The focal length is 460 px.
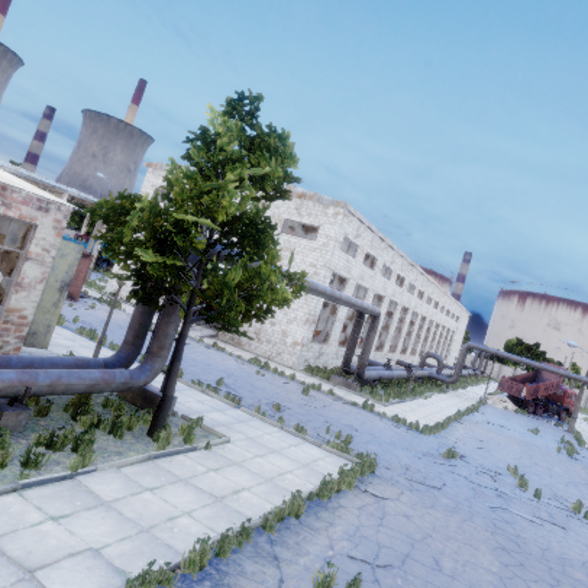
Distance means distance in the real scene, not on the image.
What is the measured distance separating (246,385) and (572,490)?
1527 cm

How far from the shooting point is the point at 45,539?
7417 millimetres

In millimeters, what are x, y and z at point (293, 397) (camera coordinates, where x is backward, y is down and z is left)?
(-21907, 4784, -84)

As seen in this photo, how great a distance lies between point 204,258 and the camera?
1180 cm

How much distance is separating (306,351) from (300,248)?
6935 millimetres

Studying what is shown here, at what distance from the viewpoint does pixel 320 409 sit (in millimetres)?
21189

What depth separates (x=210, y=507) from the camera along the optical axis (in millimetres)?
9693

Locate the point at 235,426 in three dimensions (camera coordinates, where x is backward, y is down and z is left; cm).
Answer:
(-1525, 419, 177)

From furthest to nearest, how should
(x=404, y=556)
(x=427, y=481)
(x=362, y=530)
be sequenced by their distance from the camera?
(x=427, y=481) → (x=362, y=530) → (x=404, y=556)

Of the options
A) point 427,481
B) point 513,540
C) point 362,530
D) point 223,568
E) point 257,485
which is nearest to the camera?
point 223,568

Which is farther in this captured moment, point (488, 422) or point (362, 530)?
point (488, 422)

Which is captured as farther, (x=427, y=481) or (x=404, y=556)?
(x=427, y=481)

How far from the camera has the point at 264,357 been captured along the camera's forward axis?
102ft

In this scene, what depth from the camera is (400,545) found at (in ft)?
33.7

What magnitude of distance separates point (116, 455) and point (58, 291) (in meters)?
8.49

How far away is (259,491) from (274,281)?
4881 millimetres

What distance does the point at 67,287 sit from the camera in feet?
56.9

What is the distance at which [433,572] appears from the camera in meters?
9.46

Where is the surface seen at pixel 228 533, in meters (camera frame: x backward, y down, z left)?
(-8.62, 4.25, 1.11)

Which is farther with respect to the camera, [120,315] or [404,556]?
[120,315]

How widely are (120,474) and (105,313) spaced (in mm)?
21608

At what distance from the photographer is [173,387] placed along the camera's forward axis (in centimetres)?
1257

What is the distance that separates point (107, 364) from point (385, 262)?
2960 cm
